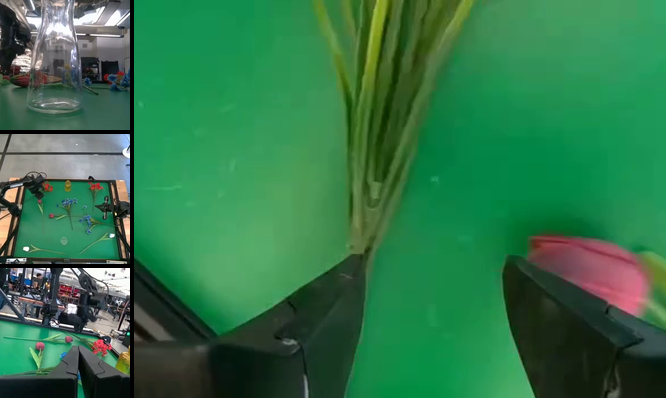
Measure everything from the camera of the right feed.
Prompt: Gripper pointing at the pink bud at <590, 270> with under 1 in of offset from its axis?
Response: no

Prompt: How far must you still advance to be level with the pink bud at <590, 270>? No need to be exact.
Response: 2 cm ahead.

